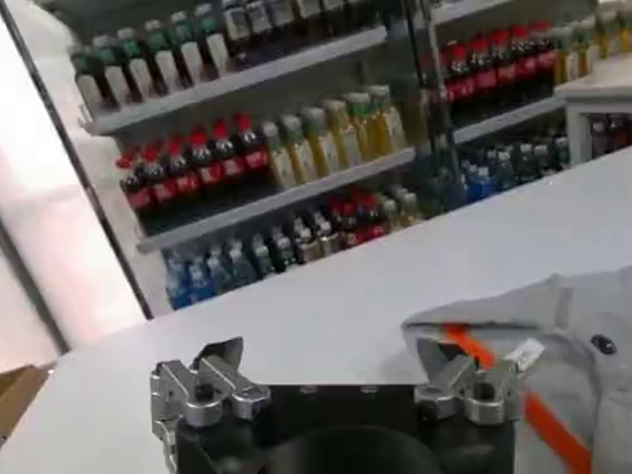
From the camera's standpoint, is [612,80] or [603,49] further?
[603,49]

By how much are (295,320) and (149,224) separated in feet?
3.117

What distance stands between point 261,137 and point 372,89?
375mm

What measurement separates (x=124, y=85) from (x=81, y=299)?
3.747 ft

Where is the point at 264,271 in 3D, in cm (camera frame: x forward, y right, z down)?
(133.8, -16.4, 10.8)

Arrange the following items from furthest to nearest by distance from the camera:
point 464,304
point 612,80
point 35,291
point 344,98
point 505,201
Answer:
point 35,291 → point 344,98 → point 612,80 → point 505,201 → point 464,304

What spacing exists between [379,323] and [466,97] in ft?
3.800

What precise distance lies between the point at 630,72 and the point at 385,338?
111.3 cm

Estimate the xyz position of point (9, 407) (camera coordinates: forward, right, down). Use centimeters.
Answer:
(157.0, -117.1, 65.1)

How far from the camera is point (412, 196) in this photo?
1.368 metres

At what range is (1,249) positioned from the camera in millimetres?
1730

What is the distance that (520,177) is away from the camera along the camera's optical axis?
1427mm

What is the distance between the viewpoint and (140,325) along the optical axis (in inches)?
20.84

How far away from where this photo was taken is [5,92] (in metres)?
1.595

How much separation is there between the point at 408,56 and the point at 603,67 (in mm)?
487

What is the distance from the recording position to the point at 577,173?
0.576 m

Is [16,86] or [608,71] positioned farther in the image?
[16,86]

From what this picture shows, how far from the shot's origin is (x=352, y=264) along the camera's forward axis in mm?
518

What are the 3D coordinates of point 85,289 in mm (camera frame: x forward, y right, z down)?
(1867, -1035, 234)

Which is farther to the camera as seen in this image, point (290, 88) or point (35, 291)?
point (35, 291)

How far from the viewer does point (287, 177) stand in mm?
1277

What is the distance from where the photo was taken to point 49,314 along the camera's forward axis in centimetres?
185.1

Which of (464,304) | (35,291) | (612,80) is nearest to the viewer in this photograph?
(464,304)
